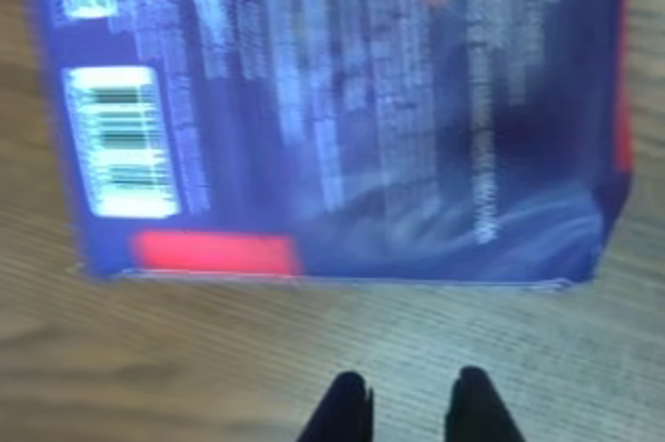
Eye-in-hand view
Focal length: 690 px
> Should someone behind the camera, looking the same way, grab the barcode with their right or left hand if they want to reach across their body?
right
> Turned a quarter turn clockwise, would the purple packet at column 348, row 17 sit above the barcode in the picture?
no
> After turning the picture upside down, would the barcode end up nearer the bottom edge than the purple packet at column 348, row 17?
no
